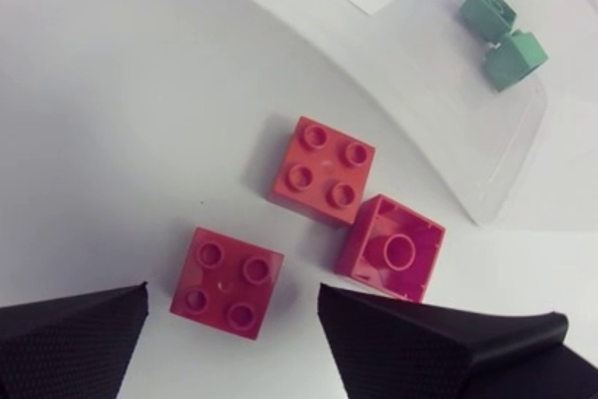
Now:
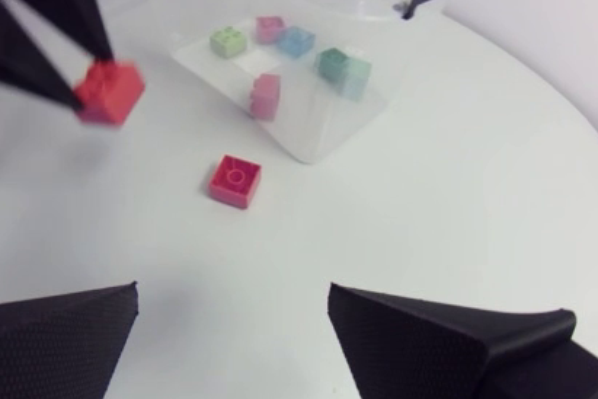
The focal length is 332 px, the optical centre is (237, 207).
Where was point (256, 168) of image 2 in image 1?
[435, 230]
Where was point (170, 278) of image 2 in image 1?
out of view
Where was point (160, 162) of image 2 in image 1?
[213, 170]
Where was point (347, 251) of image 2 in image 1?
hidden
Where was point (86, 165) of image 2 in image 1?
[50, 164]
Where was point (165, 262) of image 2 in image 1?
[238, 398]
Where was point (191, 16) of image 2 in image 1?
out of view
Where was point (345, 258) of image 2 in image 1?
hidden
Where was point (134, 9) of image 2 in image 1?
out of view
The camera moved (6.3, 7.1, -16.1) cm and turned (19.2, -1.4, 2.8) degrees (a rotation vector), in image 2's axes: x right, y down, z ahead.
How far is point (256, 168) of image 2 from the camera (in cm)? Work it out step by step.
Match in image 1: (435, 230)
Lens distortion: too large to triangulate
Estimated depth ≈ 25.9 cm
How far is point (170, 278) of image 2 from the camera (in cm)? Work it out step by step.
Match in image 1: out of view, so can't triangulate
Estimated depth ≈ 24.2 cm
